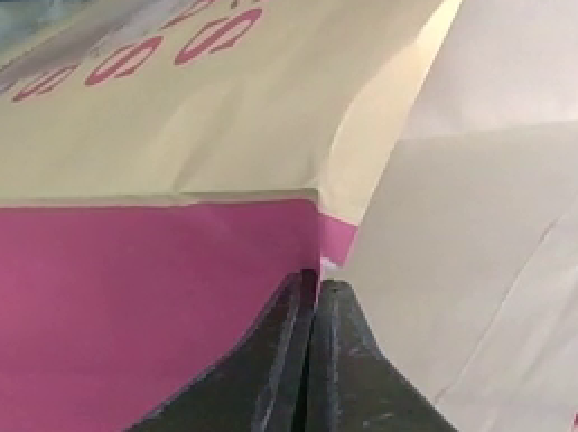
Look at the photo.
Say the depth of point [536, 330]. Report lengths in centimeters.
Estimated at 29.7 centimeters.
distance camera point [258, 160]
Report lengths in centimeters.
I'd estimate 15.3 centimeters.
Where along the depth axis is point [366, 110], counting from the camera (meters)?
Depth: 0.148 meters.
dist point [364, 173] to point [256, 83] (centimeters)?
Estimated: 3.8 centimeters.
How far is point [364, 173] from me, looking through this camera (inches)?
The camera is 5.8 inches from point [364, 173].
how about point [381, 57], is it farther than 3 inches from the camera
Yes.
